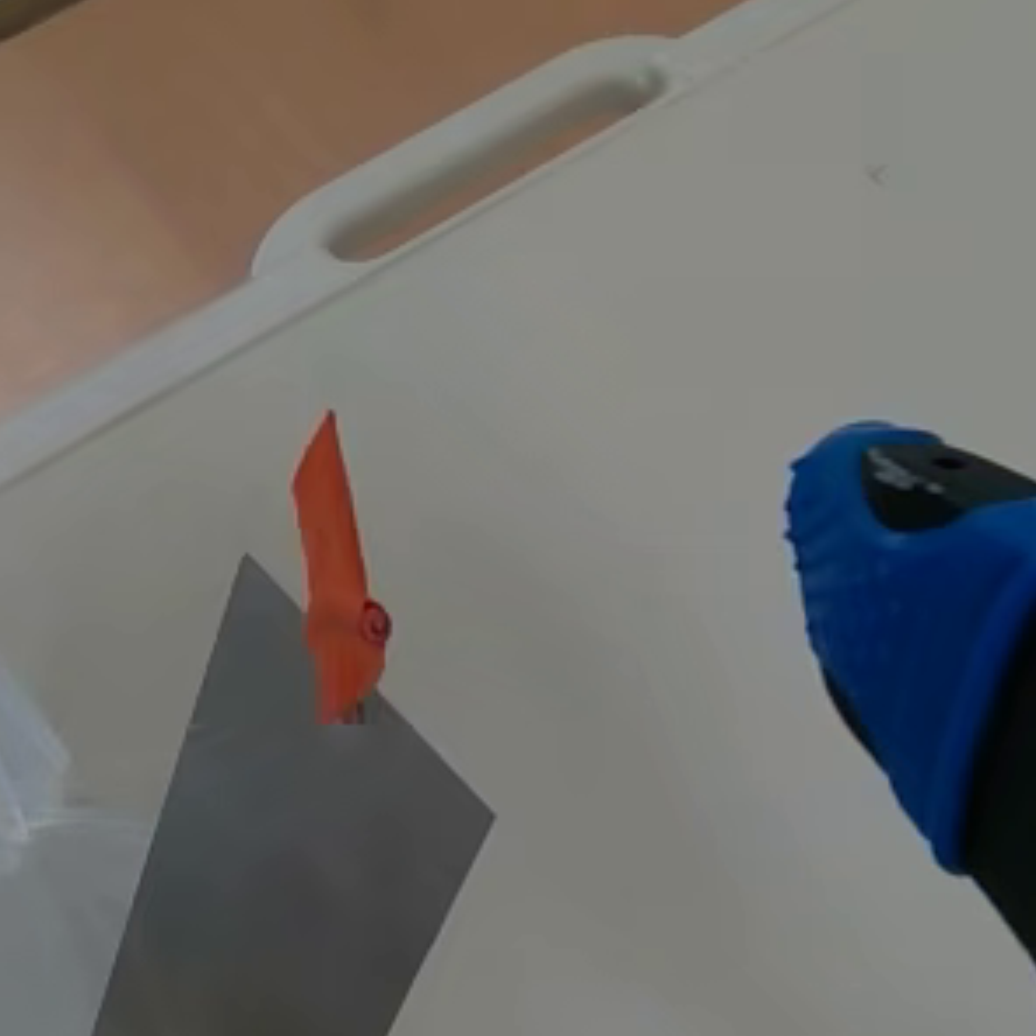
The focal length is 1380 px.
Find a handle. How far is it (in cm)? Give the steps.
Pixel: (603, 78)
Edge pixels: (254, 268), (670, 45)
Apparent span = sqrt((670 - 254)**2 + (268 - 45)**2) = 472 px
Actual span ~ 12.7 cm
Depth = focal length * actual span / apparent span = 1380 * 12.7 / 472 = 37.1 cm
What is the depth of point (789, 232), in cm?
32.8
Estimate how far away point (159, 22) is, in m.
0.768
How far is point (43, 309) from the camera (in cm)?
66.3
